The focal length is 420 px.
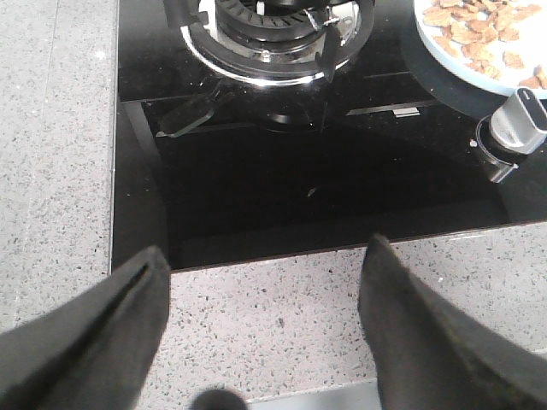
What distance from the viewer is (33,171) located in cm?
32.7

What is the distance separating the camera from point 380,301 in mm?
105

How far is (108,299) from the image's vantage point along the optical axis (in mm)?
83

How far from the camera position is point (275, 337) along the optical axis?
0.883 feet

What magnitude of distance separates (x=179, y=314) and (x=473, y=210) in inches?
8.80

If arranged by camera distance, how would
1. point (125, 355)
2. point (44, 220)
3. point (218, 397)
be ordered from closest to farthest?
point (125, 355) → point (218, 397) → point (44, 220)

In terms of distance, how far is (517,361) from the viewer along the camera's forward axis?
0.223 feet

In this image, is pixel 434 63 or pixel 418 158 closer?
pixel 418 158

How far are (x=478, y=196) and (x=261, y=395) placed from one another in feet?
0.69

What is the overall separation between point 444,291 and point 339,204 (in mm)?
92

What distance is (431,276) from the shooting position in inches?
11.45

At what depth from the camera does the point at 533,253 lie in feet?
0.98

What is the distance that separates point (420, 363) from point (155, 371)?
0.709 ft

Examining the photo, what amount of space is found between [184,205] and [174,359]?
0.347 feet

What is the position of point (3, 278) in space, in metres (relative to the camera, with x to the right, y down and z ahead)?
(-0.183, 0.063, 0.286)

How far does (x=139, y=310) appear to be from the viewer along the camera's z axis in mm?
93

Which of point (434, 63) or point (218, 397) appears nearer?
point (218, 397)

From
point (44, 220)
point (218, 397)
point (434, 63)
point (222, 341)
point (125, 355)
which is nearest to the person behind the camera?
point (125, 355)

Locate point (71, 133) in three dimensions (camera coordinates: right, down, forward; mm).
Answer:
(-166, -43, 345)

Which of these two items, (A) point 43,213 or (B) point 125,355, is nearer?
(B) point 125,355

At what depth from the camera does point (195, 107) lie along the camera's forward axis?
35.9 centimetres

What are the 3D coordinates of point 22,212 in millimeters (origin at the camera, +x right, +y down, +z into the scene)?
(-185, 19, 310)

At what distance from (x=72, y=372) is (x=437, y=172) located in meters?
0.31
